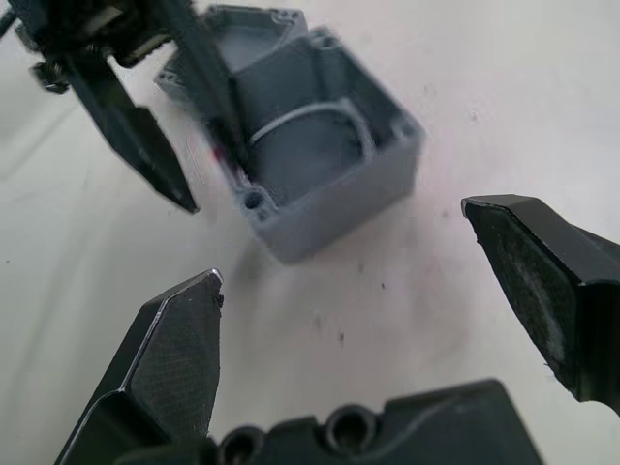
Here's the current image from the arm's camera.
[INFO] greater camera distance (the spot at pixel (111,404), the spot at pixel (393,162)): The spot at pixel (393,162)
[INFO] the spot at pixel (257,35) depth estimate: 218 millimeters
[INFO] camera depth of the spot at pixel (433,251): 153 millimeters
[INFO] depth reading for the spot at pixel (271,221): 126 millimeters
